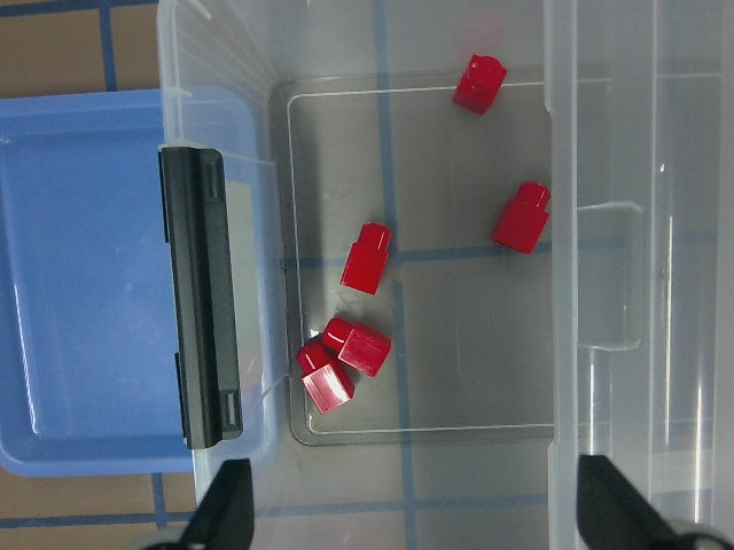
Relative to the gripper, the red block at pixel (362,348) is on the left.
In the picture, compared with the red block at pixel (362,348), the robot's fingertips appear lower.
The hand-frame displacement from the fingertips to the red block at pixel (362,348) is 21 mm left, 35 mm down and 281 mm forward.
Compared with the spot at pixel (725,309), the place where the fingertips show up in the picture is lower.
